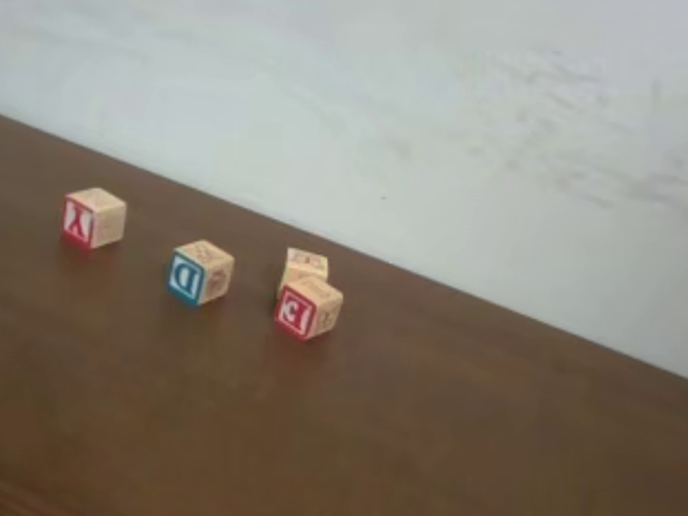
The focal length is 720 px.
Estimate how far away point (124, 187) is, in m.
0.617
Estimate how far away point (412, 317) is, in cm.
56.1
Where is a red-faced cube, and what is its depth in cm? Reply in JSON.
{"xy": [310, 300], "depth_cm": 46.9}
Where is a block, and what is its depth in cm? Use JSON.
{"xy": [202, 264], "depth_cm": 46.8}
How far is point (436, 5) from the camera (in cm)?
54.7
